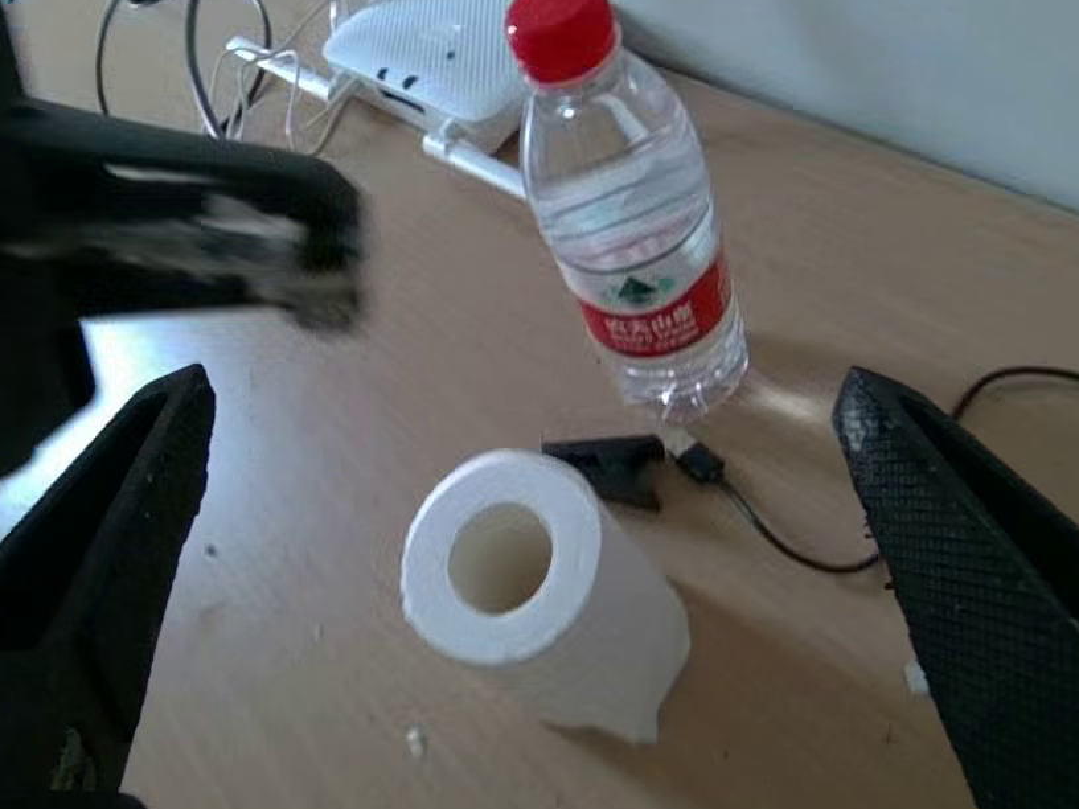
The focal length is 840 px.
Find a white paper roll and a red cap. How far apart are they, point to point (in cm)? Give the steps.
White paper roll: at (540, 599), depth ≈ 28.2 cm
Red cap: at (557, 11), depth ≈ 27.2 cm
Difference across the image ≈ 19.3 cm
Depth difference = 28.2 - 27.2 = 1.0 cm
Total distance = √(difference across the image² + depth difference²) = √(19.3² + 1.0²) = 19.3 cm
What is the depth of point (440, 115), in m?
0.555
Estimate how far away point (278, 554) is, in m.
0.455
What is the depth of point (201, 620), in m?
0.453
